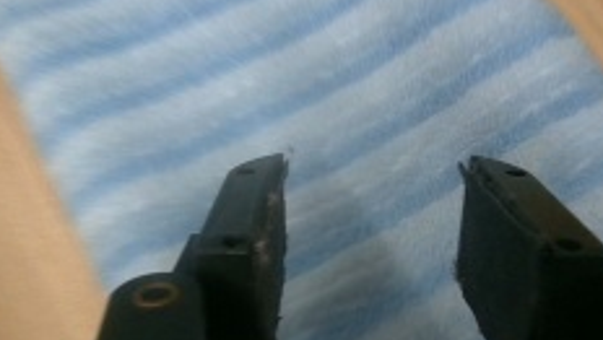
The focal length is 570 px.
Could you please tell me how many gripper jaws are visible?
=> Two gripper jaws are visible.
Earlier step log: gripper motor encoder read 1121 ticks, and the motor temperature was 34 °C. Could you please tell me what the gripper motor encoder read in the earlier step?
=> 1121 ticks
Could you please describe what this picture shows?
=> A blue and white striped cloth lies on a light tan surface, with the dark jaws of a gripper in the foreground.
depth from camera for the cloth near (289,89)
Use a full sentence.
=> The depth of the cloth near (289,89) is 16.6cm.
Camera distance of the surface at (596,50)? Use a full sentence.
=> From the look of it, the surface at (596,50) is 16.3cm from the camera.
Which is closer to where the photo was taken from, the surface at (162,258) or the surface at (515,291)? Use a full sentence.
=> Of the two, the surface at (162,258) and the surface at (515,291), the one nearest the camera is the surface at (515,291).
